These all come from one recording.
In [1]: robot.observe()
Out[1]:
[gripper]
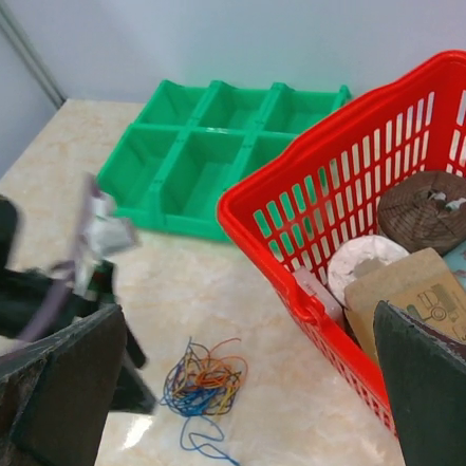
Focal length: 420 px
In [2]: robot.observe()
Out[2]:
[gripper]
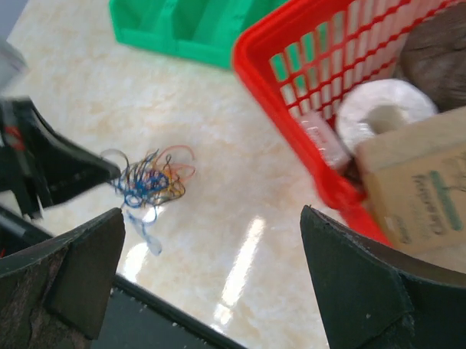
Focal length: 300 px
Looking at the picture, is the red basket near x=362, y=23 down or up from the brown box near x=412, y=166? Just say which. Up.
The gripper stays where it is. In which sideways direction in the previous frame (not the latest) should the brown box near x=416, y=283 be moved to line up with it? Left.
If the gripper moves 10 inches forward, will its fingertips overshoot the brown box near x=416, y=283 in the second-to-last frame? Yes.
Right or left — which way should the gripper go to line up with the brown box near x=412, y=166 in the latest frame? Right.
